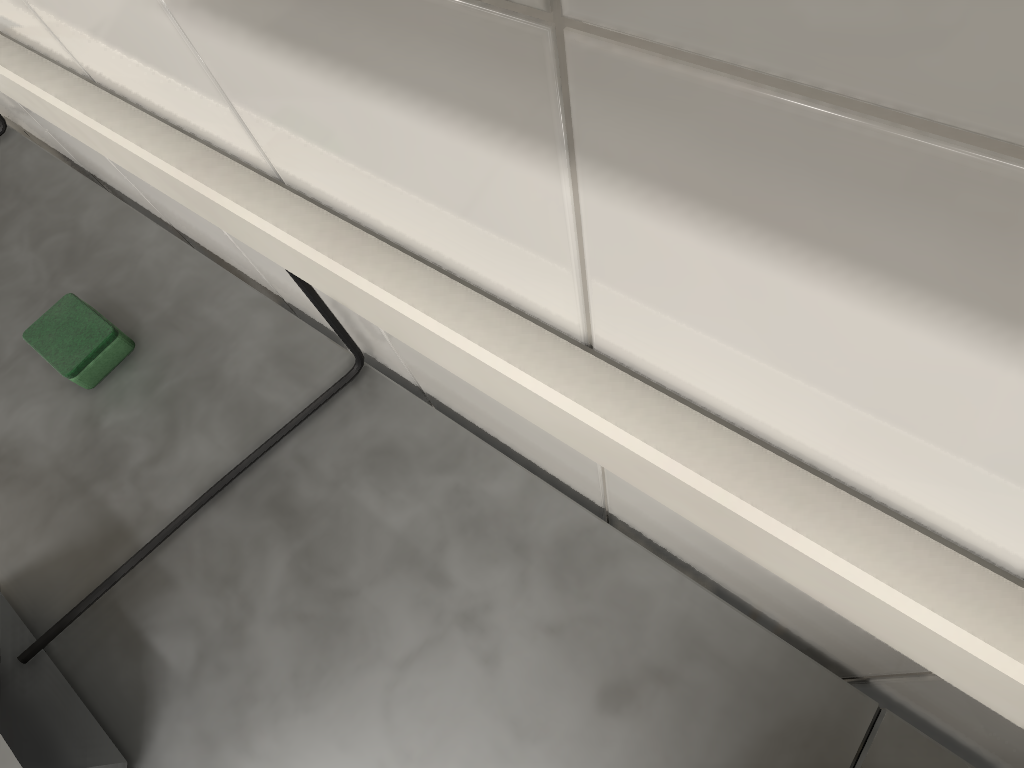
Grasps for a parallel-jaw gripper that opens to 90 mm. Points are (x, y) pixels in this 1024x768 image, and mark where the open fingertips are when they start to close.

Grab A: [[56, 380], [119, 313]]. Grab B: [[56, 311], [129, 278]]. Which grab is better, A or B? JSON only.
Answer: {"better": "A", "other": "slips"}

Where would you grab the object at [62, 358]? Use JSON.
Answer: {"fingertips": [[52, 374], [118, 314]]}

